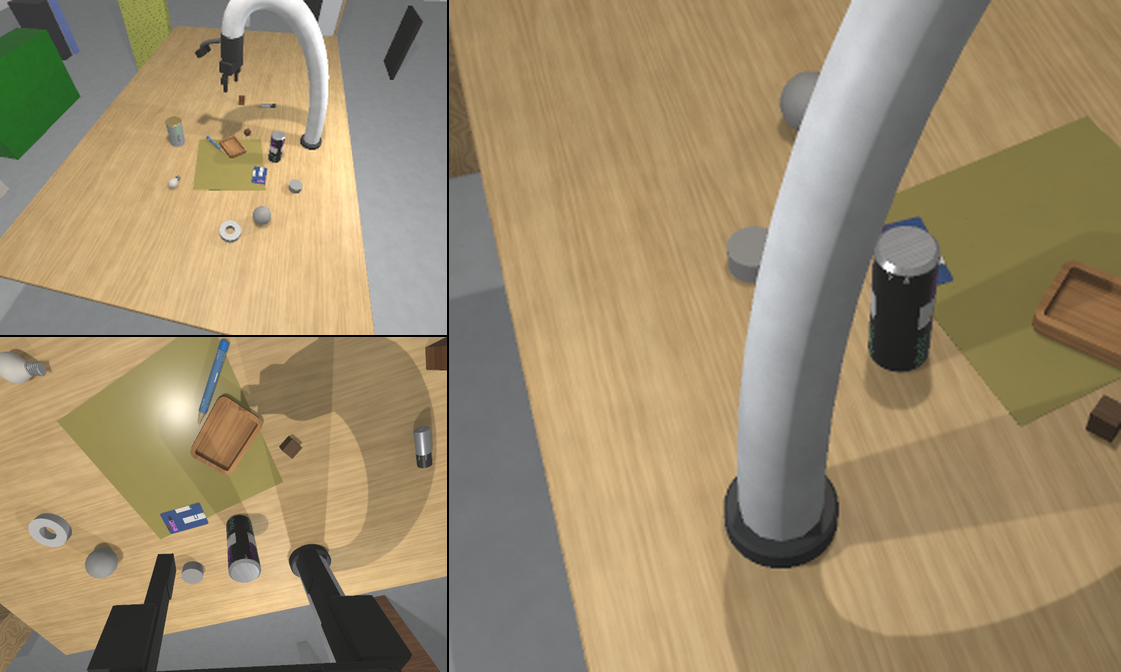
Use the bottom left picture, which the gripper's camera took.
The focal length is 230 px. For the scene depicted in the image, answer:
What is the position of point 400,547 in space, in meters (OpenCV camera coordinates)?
(0.403, 0.099, 0.528)

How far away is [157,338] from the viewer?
32.2 cm

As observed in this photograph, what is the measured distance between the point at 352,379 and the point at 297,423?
0.098 metres

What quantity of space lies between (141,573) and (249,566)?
1.025 ft

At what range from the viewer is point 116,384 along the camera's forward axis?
1.145 feet

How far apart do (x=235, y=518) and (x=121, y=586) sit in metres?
0.347

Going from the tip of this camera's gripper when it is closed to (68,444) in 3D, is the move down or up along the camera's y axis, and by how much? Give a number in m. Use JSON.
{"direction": "up", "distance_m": 0.132}

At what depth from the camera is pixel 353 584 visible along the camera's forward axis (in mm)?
587

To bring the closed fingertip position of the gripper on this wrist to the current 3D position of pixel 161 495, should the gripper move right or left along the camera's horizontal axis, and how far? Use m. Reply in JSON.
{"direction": "left", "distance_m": 0.126}

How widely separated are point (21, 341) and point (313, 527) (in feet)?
1.873

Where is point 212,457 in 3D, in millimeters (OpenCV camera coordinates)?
(-19, -82, 407)

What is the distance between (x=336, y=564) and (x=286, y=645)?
1819 mm

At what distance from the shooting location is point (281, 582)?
578 millimetres

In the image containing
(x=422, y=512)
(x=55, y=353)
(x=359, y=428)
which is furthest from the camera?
(x=422, y=512)

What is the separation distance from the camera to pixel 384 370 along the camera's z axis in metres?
0.347

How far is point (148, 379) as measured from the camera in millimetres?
346

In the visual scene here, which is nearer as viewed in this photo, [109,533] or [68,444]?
[68,444]

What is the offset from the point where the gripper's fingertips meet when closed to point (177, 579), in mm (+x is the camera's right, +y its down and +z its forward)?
(-119, 153, 438)

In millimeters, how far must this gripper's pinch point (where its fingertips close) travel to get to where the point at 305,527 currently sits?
400

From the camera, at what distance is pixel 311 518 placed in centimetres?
48.2

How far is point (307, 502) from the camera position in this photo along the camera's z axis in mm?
462

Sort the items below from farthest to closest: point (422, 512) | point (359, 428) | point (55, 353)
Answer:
point (422, 512), point (359, 428), point (55, 353)

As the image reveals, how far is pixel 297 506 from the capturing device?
46.6cm

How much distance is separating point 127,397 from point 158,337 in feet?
0.312

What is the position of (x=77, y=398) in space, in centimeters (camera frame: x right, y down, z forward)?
(-22.5, -16.4, 35.9)

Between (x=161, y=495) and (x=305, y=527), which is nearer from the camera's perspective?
(x=161, y=495)
